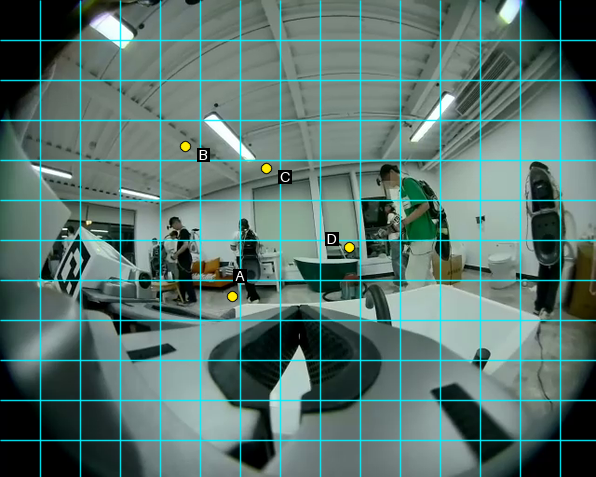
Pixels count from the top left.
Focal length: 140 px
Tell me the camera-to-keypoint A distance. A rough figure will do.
Approx. 2.7 metres
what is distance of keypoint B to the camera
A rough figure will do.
Approx. 1.8 metres
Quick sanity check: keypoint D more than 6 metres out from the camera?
No
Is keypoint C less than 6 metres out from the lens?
Yes
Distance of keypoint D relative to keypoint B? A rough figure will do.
Approx. 4.0 metres
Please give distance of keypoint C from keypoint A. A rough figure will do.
Approx. 3.2 metres
